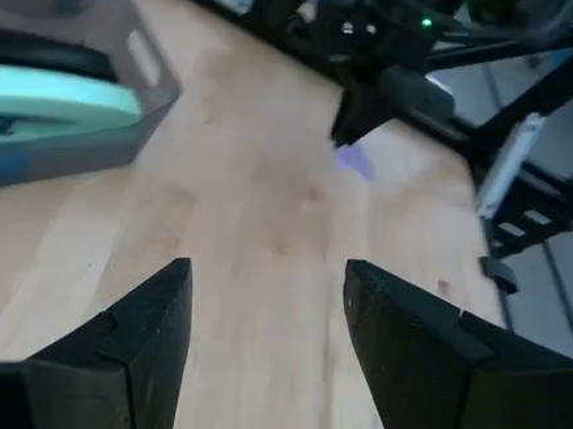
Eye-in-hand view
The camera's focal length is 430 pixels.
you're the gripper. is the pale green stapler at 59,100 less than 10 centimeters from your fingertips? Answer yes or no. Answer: No.
